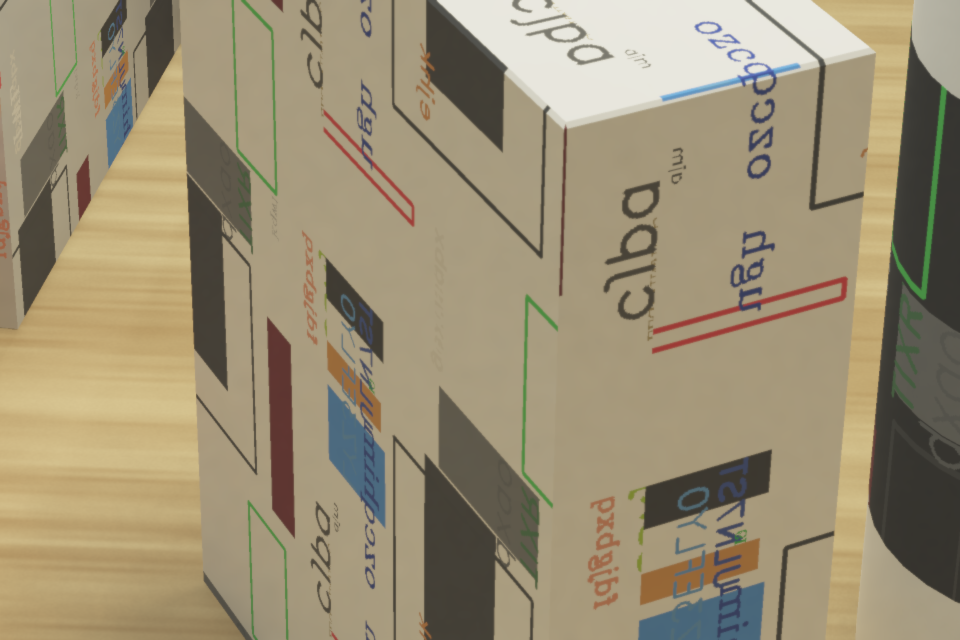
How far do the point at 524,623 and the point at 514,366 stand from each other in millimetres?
52

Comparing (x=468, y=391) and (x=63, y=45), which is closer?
(x=468, y=391)

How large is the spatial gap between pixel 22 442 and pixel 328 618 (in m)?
0.147

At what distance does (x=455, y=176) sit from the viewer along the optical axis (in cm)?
58.0

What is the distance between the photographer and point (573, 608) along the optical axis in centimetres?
59.1

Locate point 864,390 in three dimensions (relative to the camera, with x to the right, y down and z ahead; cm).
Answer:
(9.6, 1.8, 83.9)

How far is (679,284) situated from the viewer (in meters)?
0.564

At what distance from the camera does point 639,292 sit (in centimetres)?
56.1

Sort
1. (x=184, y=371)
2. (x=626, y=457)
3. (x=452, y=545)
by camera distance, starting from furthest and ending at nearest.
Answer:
(x=184, y=371) > (x=452, y=545) > (x=626, y=457)

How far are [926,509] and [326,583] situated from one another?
126 millimetres

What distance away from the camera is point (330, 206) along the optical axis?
63.8 cm

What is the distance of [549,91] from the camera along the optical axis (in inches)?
21.44

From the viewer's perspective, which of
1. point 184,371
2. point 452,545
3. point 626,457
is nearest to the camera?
point 626,457

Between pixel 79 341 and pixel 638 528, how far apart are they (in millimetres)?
297

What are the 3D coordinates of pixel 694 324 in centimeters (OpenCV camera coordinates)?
(3.7, 0.1, 57.1)

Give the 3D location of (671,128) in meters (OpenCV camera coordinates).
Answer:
(0.031, -0.031, 0.546)

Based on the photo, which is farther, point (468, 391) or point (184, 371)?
point (184, 371)

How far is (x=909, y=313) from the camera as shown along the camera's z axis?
2.248ft

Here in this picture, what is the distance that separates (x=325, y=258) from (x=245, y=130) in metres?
0.039

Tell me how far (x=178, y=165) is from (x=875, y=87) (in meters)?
0.204

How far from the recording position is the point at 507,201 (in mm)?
563

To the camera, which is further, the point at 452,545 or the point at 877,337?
the point at 877,337

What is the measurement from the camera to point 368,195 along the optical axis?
619 millimetres
